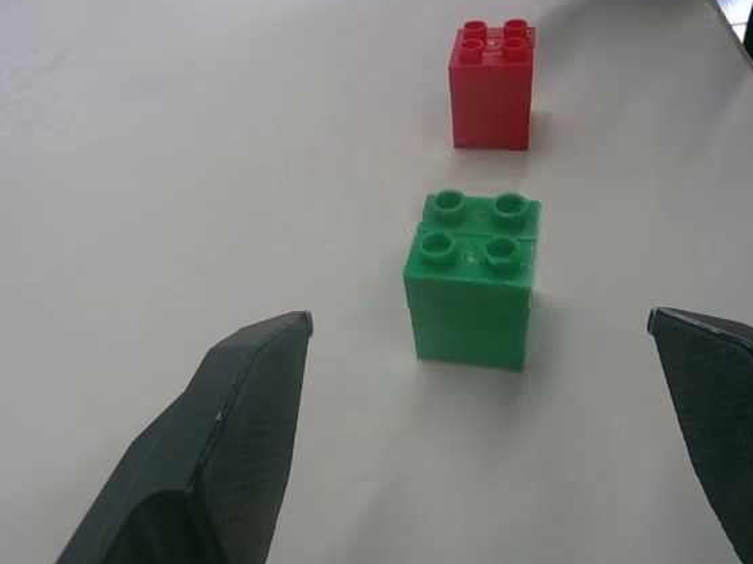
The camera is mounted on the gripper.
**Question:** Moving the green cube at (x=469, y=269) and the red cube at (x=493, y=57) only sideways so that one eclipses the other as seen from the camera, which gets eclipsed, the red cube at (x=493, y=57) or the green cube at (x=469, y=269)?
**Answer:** the red cube

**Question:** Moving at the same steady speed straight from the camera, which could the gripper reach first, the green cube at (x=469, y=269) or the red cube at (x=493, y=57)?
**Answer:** the green cube

